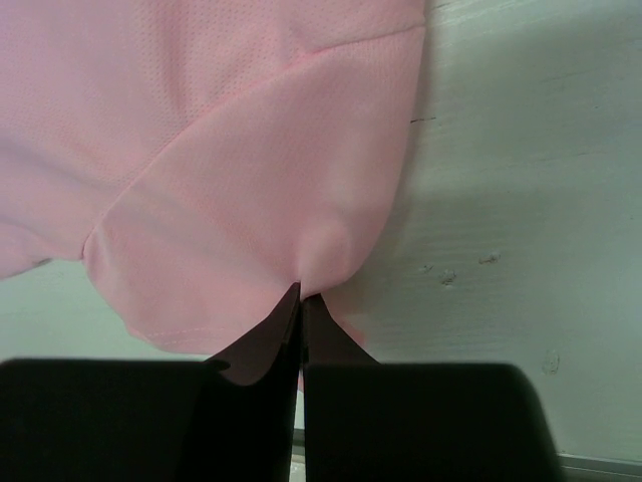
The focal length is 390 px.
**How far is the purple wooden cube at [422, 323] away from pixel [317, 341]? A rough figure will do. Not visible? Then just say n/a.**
n/a

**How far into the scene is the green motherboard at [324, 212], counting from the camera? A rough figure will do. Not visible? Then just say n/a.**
n/a

